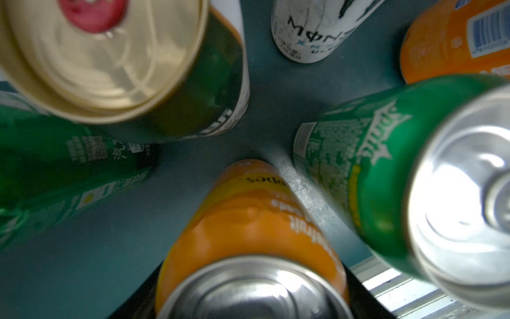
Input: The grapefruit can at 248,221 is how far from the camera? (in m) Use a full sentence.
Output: The distance from the camera to the grapefruit can at 248,221 is 0.056 meters.
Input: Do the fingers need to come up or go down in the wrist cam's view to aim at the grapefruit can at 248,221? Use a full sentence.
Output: In this camera frame, the fingers aim at the grapefruit can at 248,221 once they move up.
